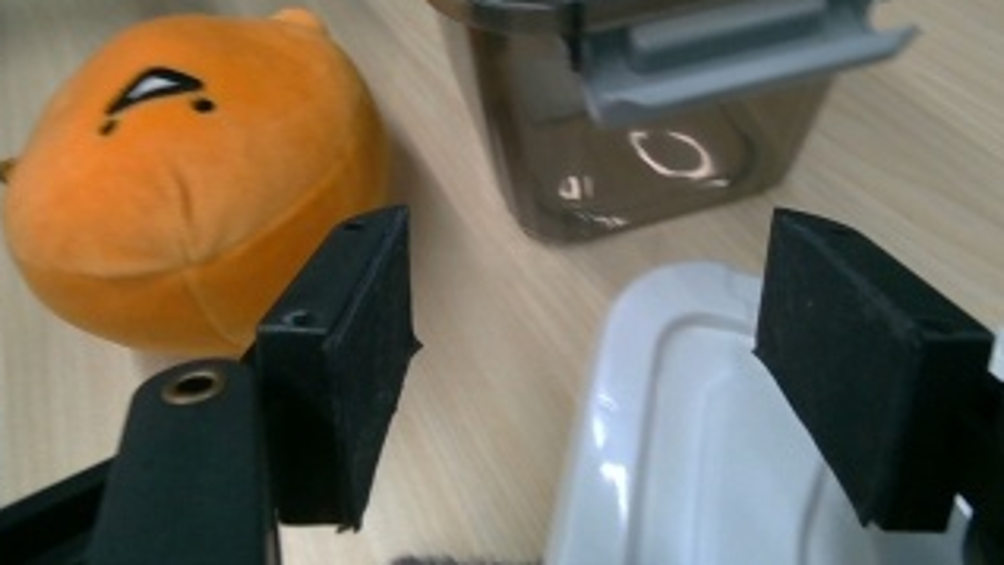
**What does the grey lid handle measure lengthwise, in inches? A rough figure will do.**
Approximately 3 inches.

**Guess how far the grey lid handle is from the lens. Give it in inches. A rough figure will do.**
Approximately 8 inches.

